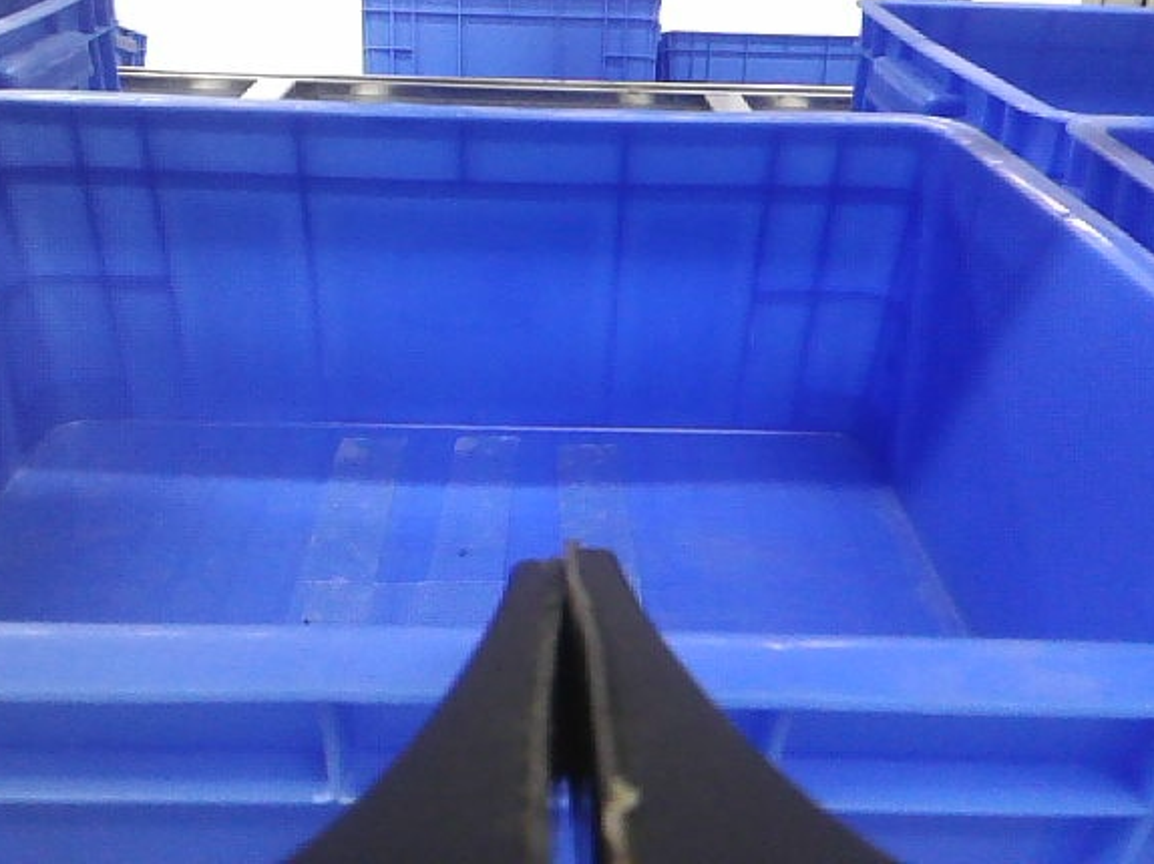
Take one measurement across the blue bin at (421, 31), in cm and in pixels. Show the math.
Actual size: about 30.9 cm
Edge pixels: (365, 30), (659, 39)
Apparent size = sqrt((659 - 365)^2 + (39 - 30)^2) = 294 px
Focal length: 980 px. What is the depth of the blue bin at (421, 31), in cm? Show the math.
Depth = focal length * actual size / apparent size = 980 * 30.9 / 294 = 103.0 cm
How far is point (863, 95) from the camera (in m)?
0.634
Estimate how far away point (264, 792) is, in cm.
17.3
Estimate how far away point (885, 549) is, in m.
0.398
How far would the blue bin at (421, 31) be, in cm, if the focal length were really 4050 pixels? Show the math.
Depth = focal length * actual size / apparent size = 4050 * 30.9 / 294 = 425.7 cm
